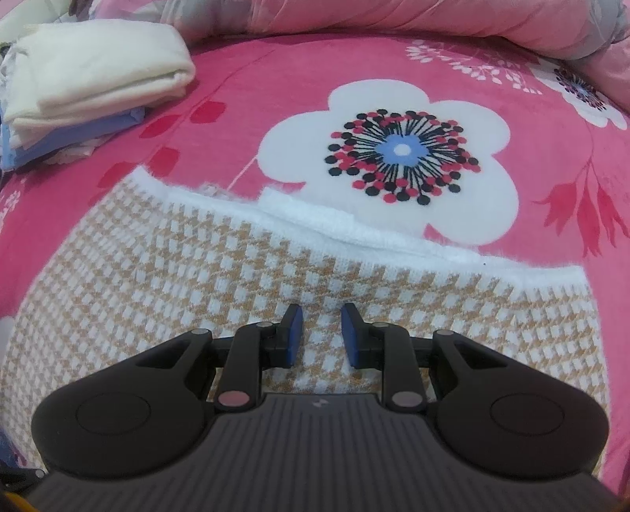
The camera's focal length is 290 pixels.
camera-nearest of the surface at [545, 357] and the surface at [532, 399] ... surface at [532, 399]
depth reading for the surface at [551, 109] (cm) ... 31
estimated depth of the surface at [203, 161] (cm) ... 28
